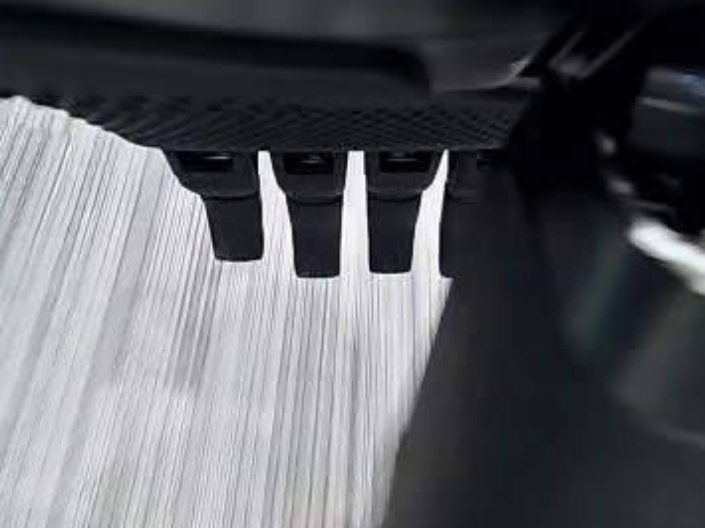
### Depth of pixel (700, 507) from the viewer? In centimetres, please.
6.2 cm

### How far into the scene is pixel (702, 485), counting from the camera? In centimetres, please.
6.1 cm

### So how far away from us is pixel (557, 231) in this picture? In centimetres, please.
6.2 cm

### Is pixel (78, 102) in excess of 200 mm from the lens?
Nope

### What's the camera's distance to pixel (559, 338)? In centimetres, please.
6.2 cm

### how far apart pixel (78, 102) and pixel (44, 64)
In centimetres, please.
1.0 cm

